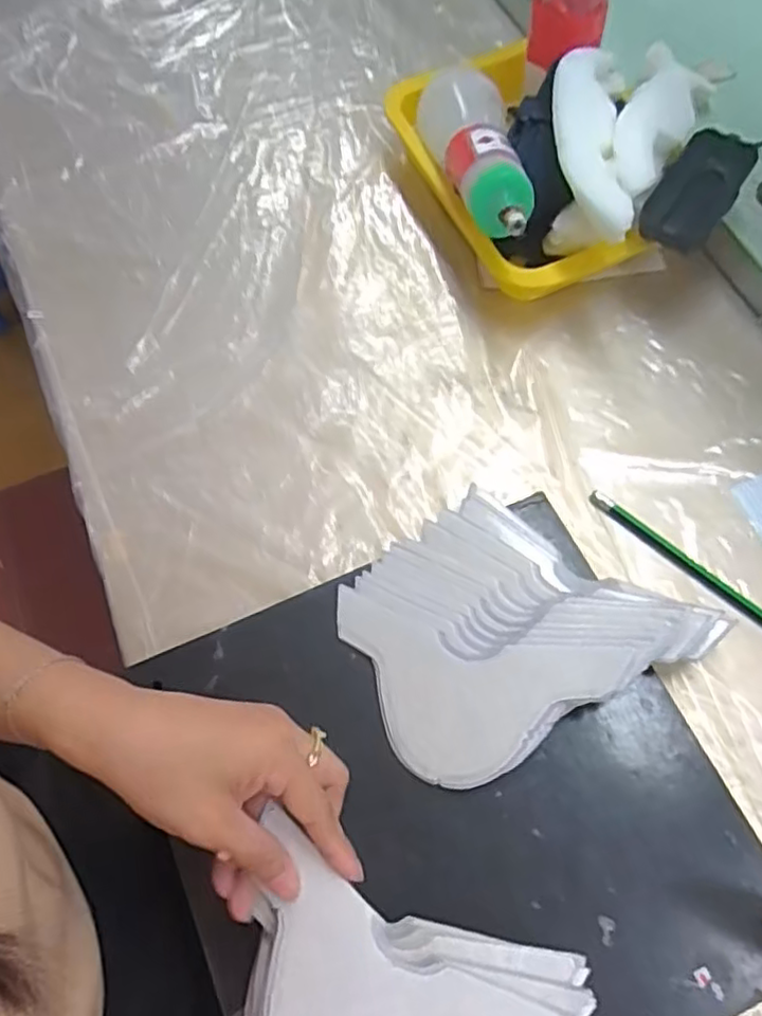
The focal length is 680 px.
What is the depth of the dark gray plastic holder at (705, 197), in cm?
51.2
